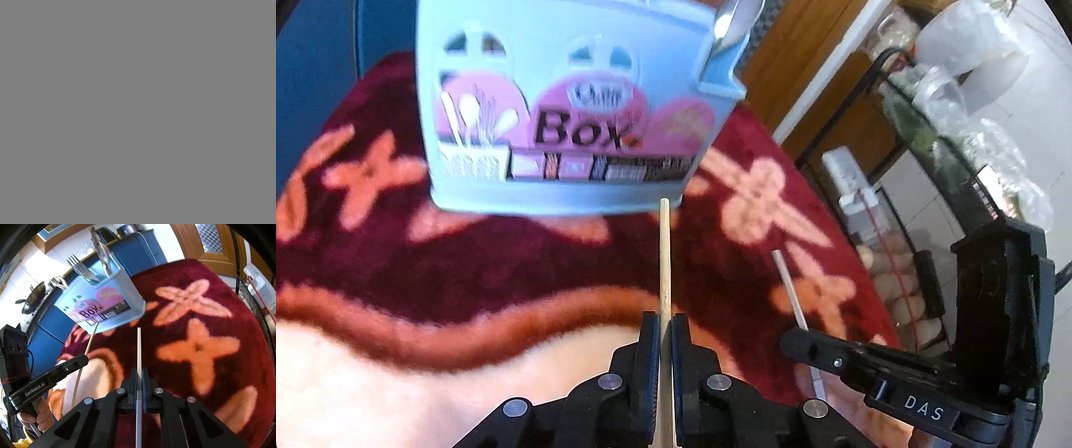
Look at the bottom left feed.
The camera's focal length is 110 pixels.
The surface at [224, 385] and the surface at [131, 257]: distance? 115.3 centimeters
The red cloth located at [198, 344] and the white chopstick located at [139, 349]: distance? 8.1 centimeters
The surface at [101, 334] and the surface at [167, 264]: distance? 35.1 centimeters
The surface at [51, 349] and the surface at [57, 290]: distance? 42.3 centimeters
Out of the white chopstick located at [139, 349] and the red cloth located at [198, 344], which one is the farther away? the white chopstick
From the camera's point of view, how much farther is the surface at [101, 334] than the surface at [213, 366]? 15.4 centimeters
